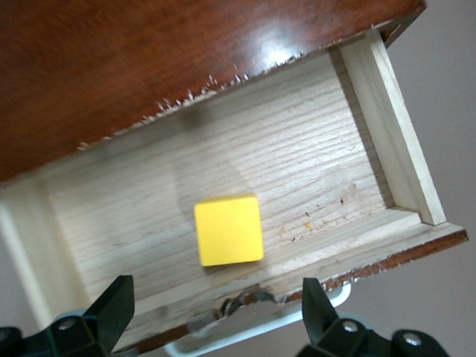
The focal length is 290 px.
Question: Calling sorted(objects, key=lambda o: o.y) on pixel coordinates with y pointing down, which is last, the handle or the yellow block @ x=227, y=219?
Answer: The handle.

Question: With pixel rows counted downward from the top edge, which has the smaller row number, the handle or the yellow block @ x=227, y=219?
Answer: The yellow block.

